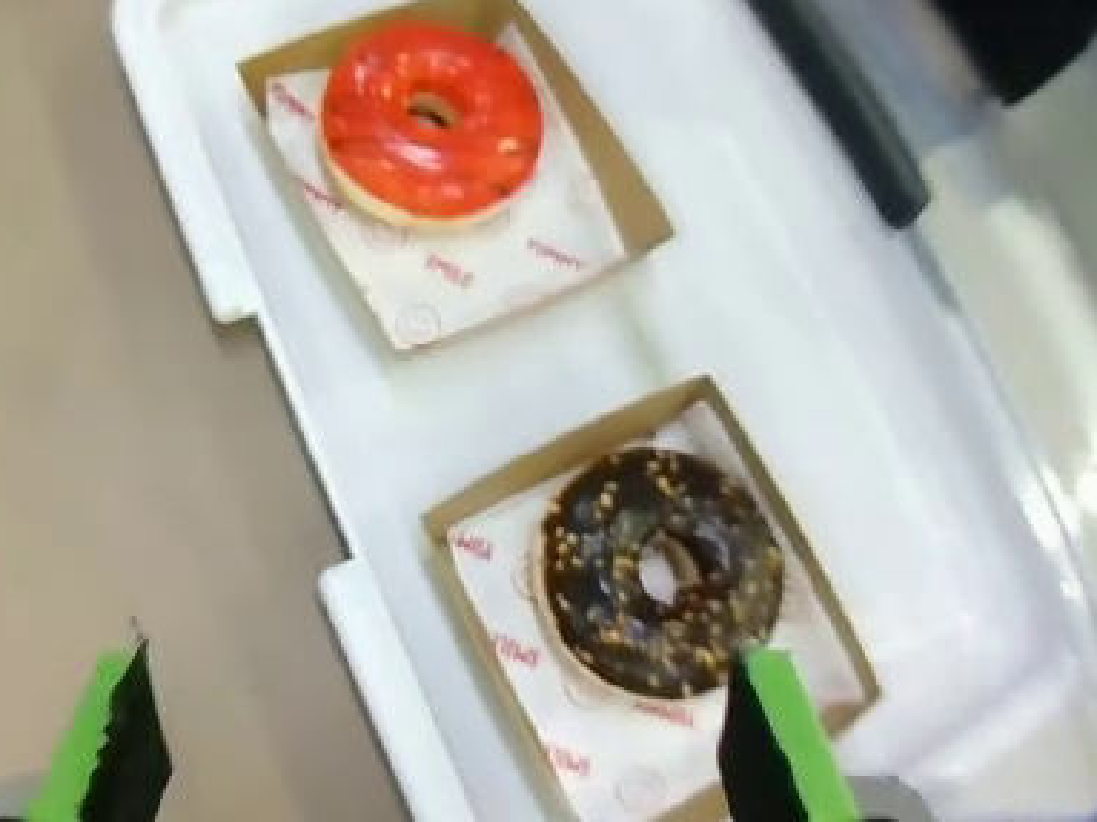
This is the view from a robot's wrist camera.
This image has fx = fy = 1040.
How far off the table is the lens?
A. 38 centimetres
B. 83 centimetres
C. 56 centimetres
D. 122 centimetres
A
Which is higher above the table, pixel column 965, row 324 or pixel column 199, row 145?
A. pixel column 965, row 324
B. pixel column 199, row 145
A
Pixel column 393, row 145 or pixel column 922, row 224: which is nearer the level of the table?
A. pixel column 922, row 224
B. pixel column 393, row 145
B
